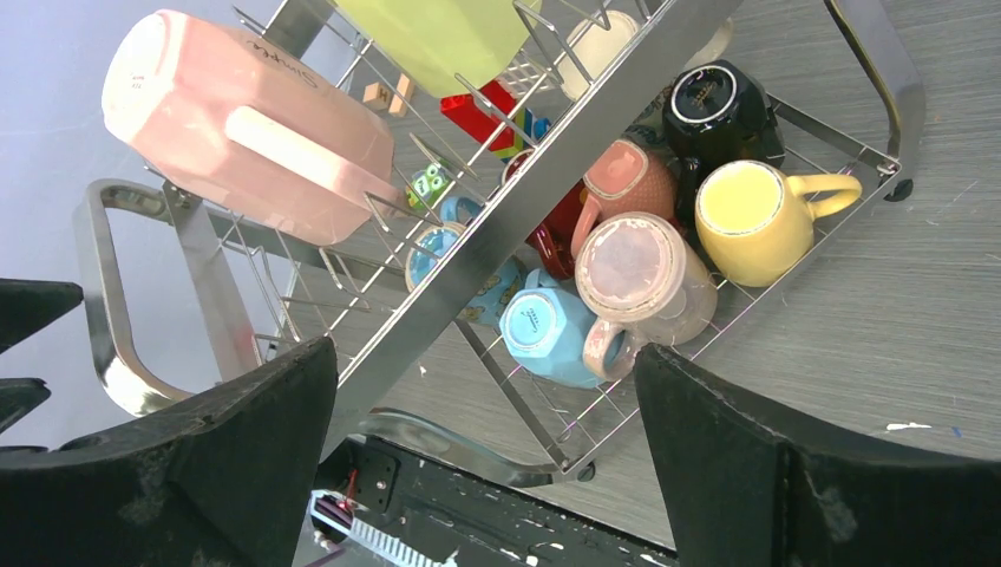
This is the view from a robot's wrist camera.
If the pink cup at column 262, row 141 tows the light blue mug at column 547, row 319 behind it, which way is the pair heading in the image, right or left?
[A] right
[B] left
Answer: B
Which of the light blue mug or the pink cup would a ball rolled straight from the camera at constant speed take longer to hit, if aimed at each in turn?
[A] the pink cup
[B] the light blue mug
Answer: B
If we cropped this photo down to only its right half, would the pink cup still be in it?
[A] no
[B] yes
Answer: A
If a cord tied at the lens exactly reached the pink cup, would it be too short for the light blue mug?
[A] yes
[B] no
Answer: A
